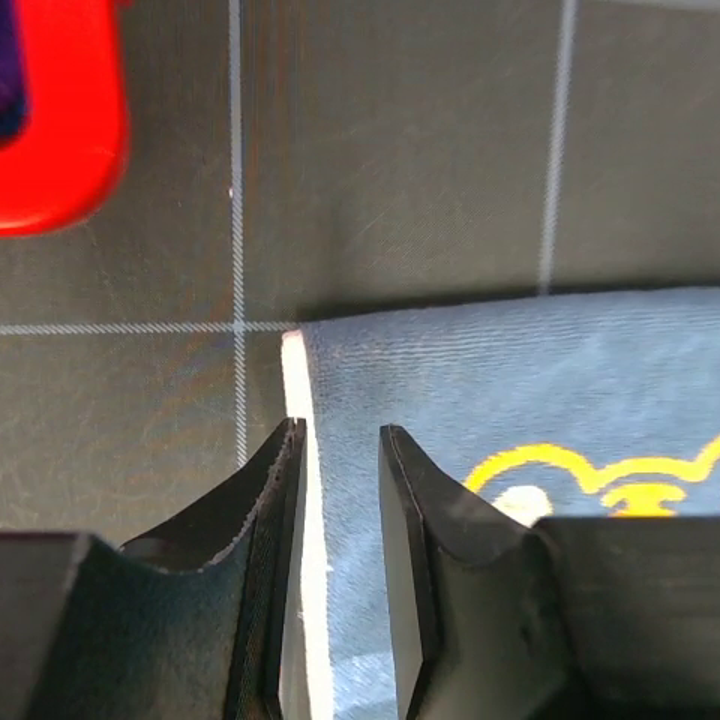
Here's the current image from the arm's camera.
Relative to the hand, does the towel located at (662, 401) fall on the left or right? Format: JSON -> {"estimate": "right"}
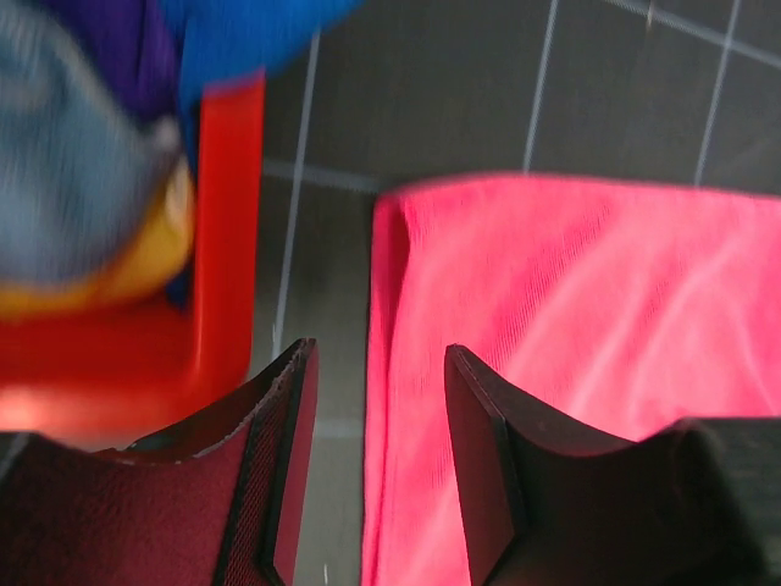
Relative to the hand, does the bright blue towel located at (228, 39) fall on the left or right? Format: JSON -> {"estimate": "left"}
